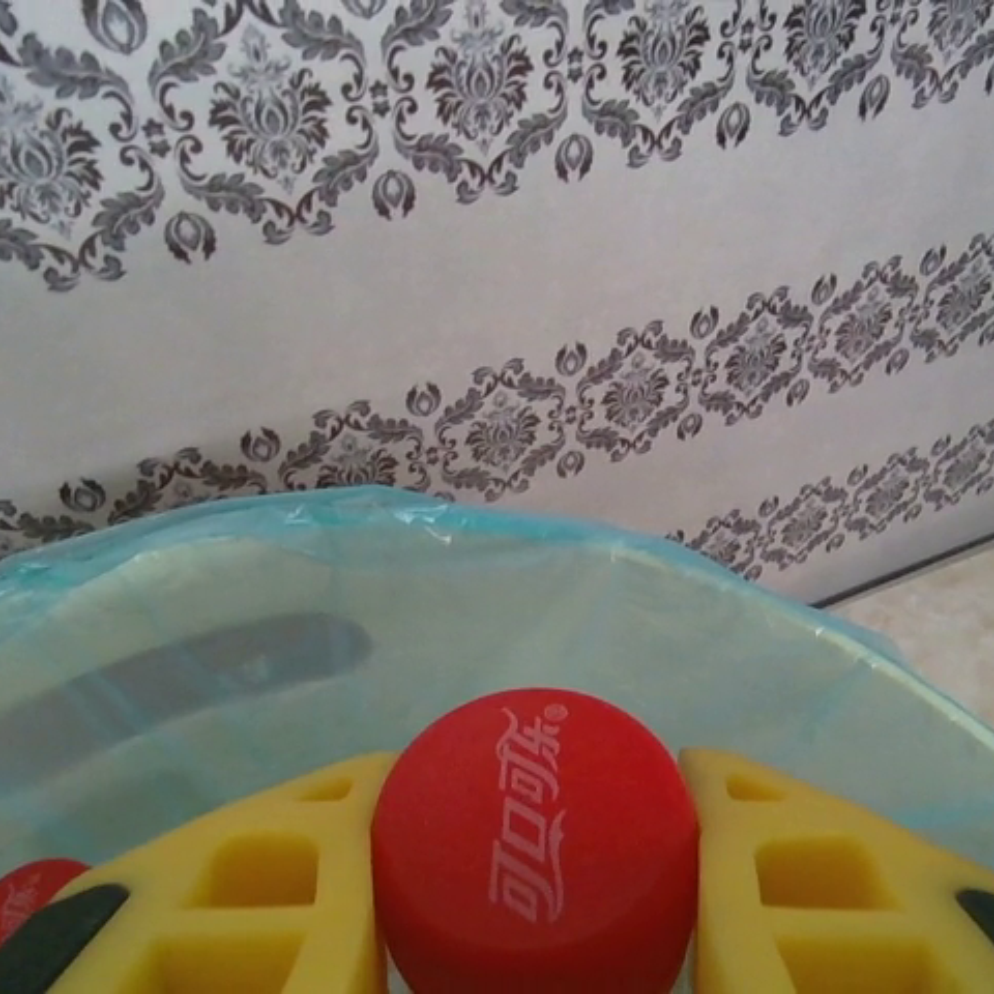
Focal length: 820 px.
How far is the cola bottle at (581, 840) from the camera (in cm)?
7.3
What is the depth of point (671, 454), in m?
0.377
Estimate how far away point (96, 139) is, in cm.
20.4
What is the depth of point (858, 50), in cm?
27.4
